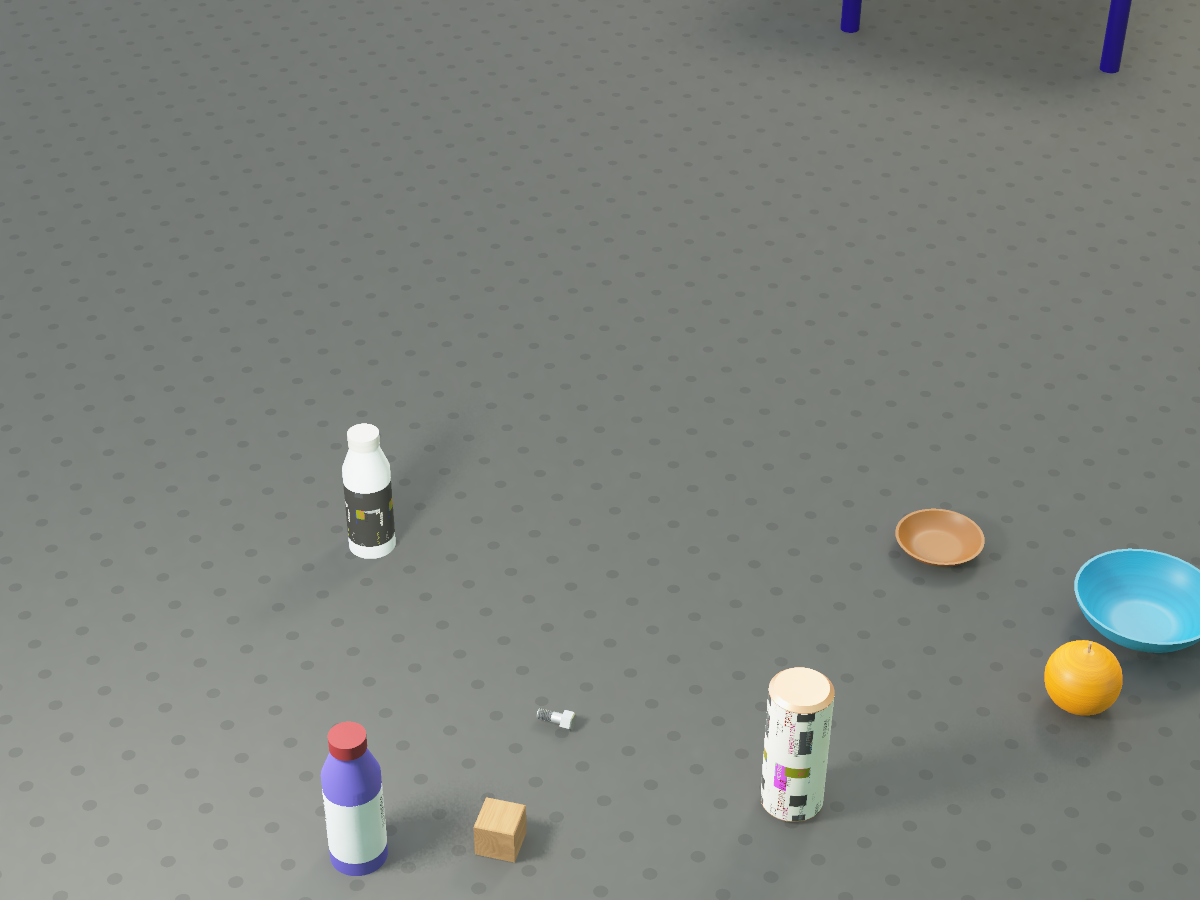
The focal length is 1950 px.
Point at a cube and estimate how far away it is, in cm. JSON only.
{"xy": [500, 829], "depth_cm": 158.1}
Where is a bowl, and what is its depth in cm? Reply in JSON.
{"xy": [939, 537], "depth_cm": 193.0}
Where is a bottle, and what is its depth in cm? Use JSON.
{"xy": [368, 494], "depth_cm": 185.9}
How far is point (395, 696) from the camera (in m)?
1.752
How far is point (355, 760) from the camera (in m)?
1.522
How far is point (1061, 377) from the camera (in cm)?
216.1
